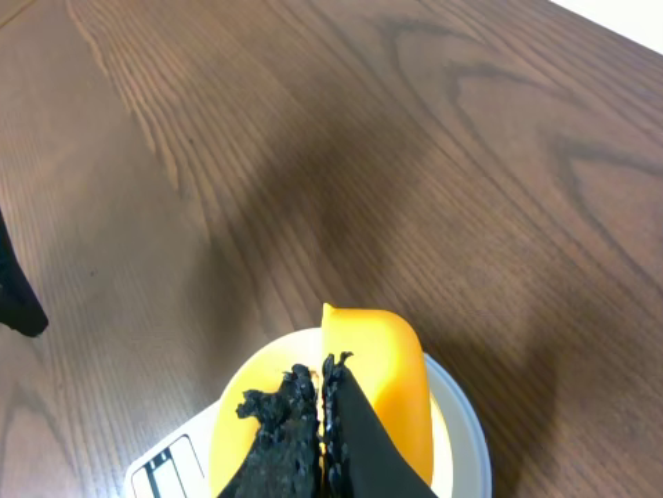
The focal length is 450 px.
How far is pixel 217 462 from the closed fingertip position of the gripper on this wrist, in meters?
0.16

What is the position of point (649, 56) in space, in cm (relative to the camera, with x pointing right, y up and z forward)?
(23.1, 14.0, 33.8)

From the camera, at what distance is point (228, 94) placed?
1.465 ft

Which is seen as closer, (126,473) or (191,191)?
(126,473)

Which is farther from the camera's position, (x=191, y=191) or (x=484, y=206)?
(x=191, y=191)

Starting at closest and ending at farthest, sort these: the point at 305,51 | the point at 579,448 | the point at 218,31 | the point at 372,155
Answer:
the point at 579,448 < the point at 372,155 < the point at 305,51 < the point at 218,31

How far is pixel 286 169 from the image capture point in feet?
1.27

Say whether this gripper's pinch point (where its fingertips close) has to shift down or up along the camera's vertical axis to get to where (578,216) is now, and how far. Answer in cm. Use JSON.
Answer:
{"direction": "up", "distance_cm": 5.6}

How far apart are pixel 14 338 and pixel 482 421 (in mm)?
406

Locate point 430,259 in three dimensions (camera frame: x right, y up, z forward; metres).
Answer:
(0.069, -0.007, 0.320)

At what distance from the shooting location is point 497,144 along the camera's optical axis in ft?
1.12

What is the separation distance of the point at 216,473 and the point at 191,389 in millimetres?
117

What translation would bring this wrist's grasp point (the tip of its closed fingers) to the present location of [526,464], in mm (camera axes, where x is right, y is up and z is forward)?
(115, -86, 162)

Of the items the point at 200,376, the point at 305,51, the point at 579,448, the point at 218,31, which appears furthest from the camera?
the point at 218,31

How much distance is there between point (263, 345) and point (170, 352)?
0.263ft

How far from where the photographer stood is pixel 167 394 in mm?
334

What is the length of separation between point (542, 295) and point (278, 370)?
0.568ft

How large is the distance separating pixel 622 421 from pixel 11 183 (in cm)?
60.4

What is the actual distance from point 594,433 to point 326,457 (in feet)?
0.82

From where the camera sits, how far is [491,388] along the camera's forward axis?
0.28 m

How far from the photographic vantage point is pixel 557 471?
25.2cm

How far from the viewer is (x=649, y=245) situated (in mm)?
286

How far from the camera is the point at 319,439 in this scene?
6.9 centimetres

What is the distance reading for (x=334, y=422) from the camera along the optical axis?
0.07m

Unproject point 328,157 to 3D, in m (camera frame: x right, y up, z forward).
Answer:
(-0.003, 0.078, 0.381)

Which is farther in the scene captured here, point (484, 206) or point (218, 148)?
point (218, 148)

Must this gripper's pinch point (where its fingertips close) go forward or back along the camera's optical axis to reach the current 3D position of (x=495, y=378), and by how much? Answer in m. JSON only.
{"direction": "forward", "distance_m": 0.184}
